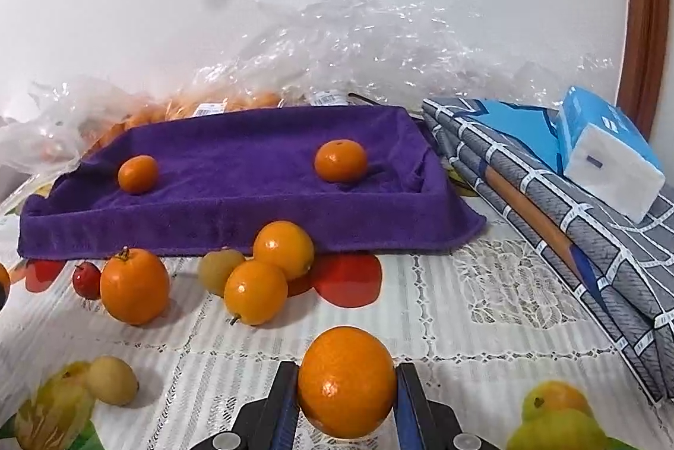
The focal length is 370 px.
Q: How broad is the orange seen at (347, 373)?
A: approx. 32 millimetres
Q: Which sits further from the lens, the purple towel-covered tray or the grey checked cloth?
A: the purple towel-covered tray
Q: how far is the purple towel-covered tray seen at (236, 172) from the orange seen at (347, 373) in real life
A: approx. 263 millimetres
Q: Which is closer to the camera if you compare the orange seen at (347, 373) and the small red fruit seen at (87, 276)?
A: the orange
